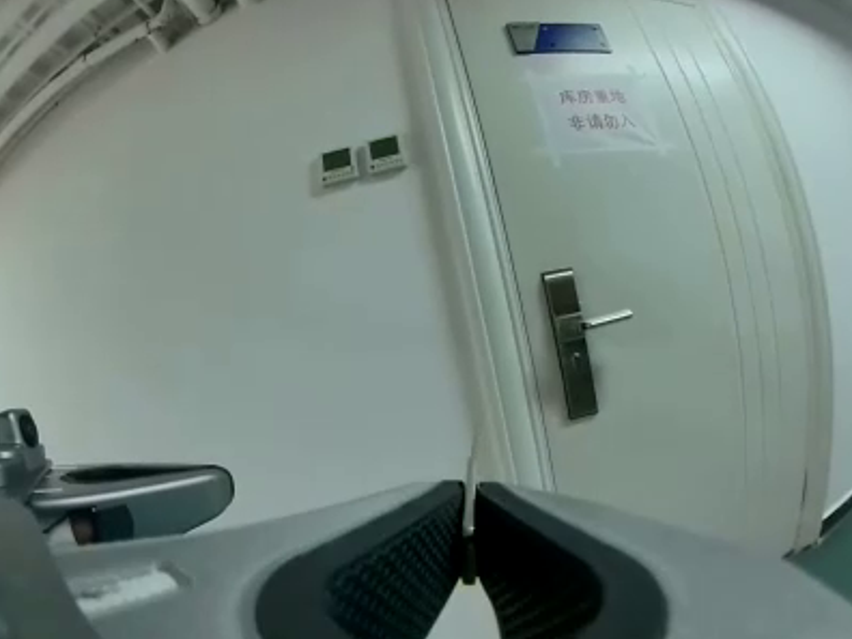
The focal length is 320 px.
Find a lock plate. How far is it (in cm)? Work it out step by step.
Location: (573, 347)
Edges: (559, 269), (587, 417)
Size in pixels = sqrt((587 - 559)^2 + (417 - 269)^2) = 151 px
Actual size: about 32.9 cm
Depth = focal length * actual size / size in pixels = 320 * 32.9 / 151 = 69.7 cm
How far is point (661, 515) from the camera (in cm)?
69.0
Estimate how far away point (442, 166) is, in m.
0.655
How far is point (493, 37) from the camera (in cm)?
67.7
